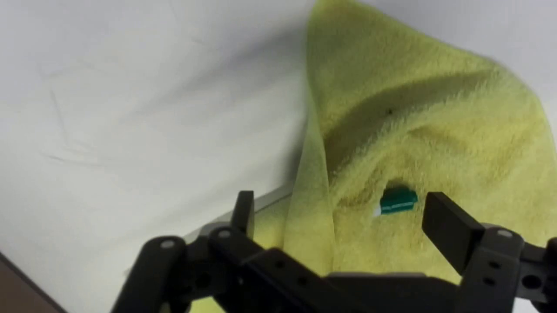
1. Give me the direct distance from pixel (178, 199) to pixel (414, 158). Give it in millimetres. Format: JSON
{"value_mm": 182}
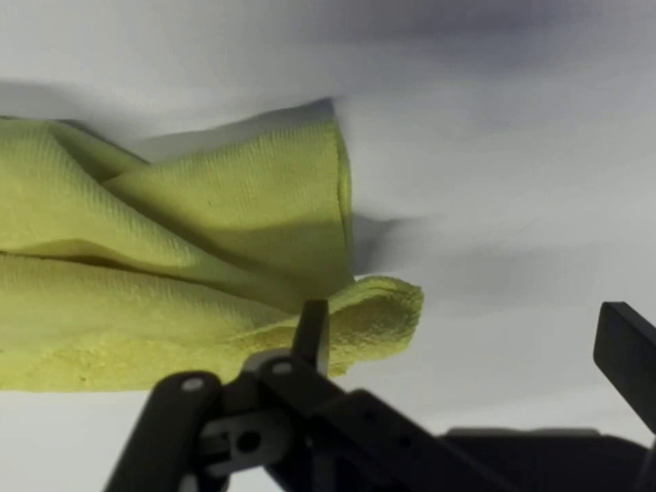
2. Give me the direct distance from pixel (357, 50) to pixel (222, 93). Give it in millimetres. Format: JSON
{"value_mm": 56}
